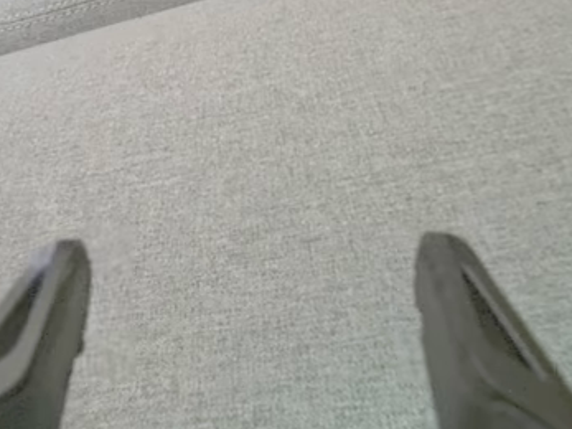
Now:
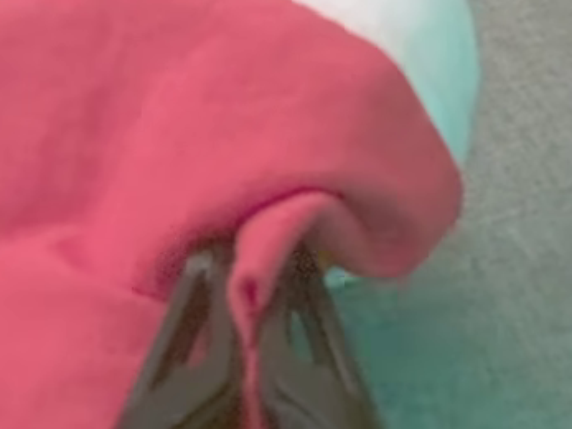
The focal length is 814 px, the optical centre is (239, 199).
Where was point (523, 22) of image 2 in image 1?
out of view
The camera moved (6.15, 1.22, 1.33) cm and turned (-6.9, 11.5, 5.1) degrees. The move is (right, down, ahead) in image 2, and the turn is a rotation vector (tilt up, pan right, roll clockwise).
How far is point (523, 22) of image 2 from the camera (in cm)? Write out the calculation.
Same point in image 1: out of view, so can't triangulate
Depth ≈ 17.9 cm
